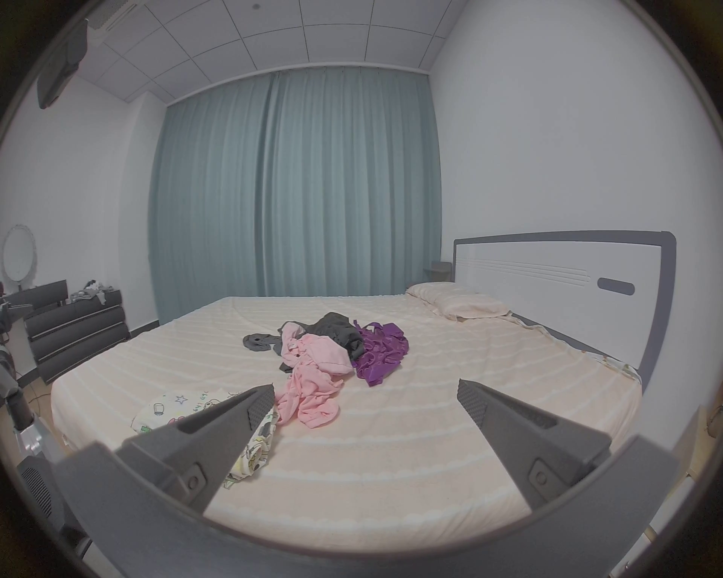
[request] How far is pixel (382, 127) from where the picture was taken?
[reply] 157.4 cm
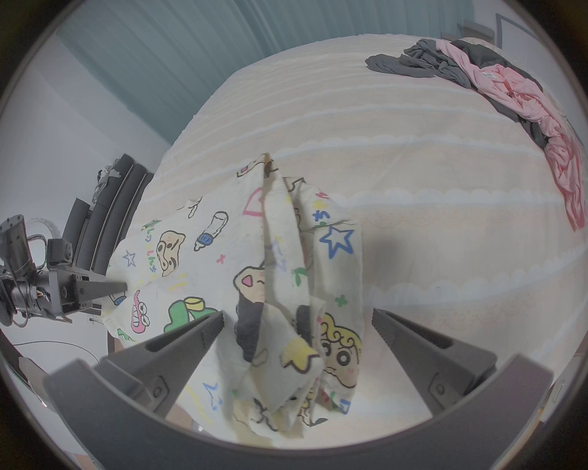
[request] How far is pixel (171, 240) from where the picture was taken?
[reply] 13.3 cm
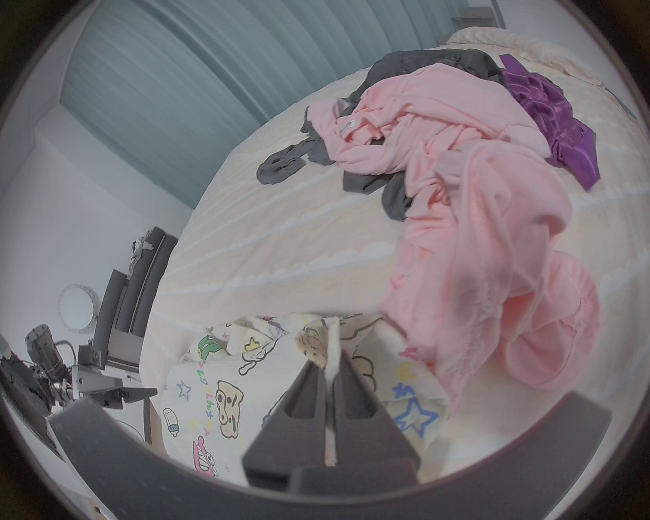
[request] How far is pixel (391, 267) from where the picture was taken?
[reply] 13.8 cm
